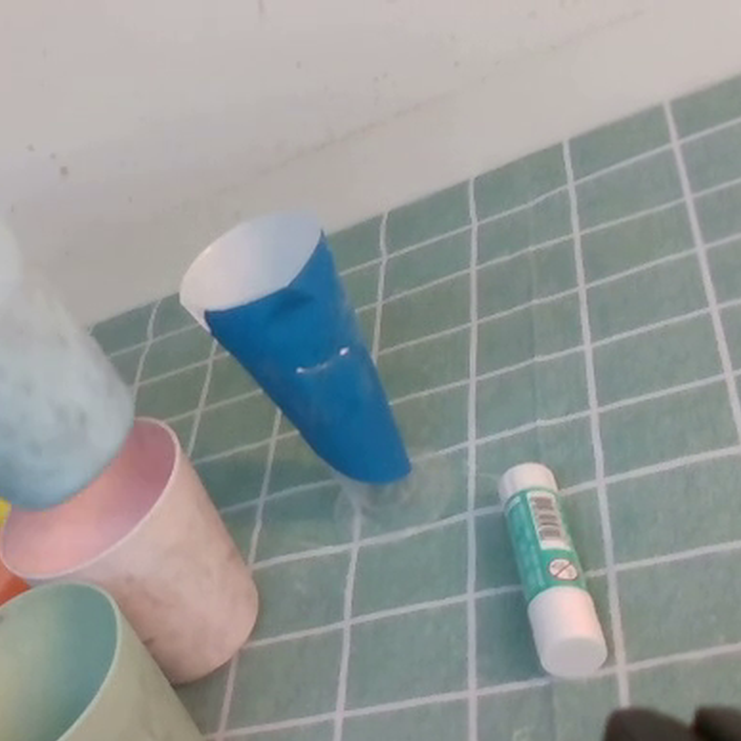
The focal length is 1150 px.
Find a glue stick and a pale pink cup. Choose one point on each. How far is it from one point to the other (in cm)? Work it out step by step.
Glue stick: pixel (566, 631), depth ≈ 36.2 cm
Pale pink cup: pixel (142, 535), depth ≈ 39.9 cm
Offset in the image plane ≈ 13.8 cm
Depth offset = 39.9 − 36.2 = 3.7 cm
Total distance = √(offset in the image plane² + depth offset²) = √(13.8² + 3.7²) = 14.3 cm
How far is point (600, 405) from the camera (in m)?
0.446
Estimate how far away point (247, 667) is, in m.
0.444
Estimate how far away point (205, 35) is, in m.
0.572
